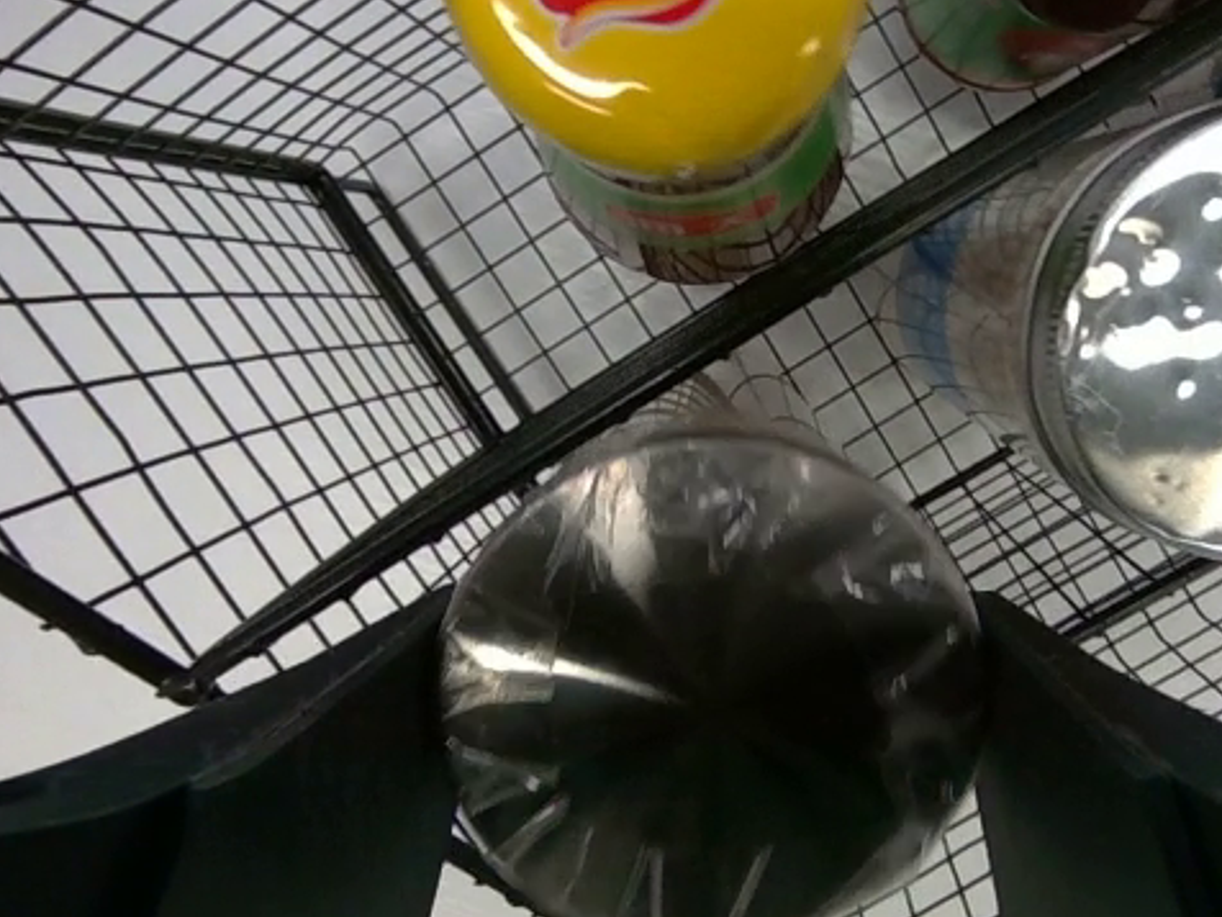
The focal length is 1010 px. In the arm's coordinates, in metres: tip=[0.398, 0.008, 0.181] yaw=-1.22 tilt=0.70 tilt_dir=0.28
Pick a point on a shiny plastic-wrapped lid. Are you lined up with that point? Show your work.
Shiny plastic-wrapped lid: pixel (712, 679)
Going straight down, the gripper lands at: (722, 608)
Offset right in the image ≈ -0.002 m
Offset up in the image ≈ 0.003 m
Image right, in the arm's axes = (cos(yaw), sin(yaw)) = (cos(-1.22), sin(-1.22)) = (0.344, -0.939)
Image up, in the arm's axes = (-sin(yaw), cos(yaw)) = (0.939, 0.344)
Move = offset right × image right + offset up × image up = -0.002 × (0.344, -0.939) + 0.003 × (0.939, 0.344) = (0.002, 0.003) m
New position = tip + move = (0.398, 0.008) + (0.002, 0.003) = (0.400, 0.011) m
Distance to move = √(0.002² + 0.003²) = 0.004 m
Lined up (within 0.02 m)? 0.004 < 0.02, so yes
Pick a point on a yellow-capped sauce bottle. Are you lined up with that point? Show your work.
Yellow-capped sauce bottle: pixel (655, 3)
Going straight down, the gripper lands at: (722, 608)
Offset right in the image ≈ -0.006 m
Offset up in the image ≈ 0.065 m
Image right, in the arm's axes = (cos(yaw), sin(yaw)) = (cos(-1.22), sin(-1.22)) = (0.344, -0.939)
Image up, in the arm's axes = (-sin(yaw), cos(yaw)) = (0.939, 0.344)
Move = offset right × image right + offset up × image up = -0.006 × (0.344, -0.939) + 0.065 × (0.939, 0.344) = (0.059, 0.028) m
New position = tip + move = (0.398, 0.008) + (0.059, 0.028) = (0.457, 0.036) m
Distance to move = √(0.059² + 0.028²) = 0.065 m
Lined up (within 0.02 m)? 0.065 ≥ 0.02, so no
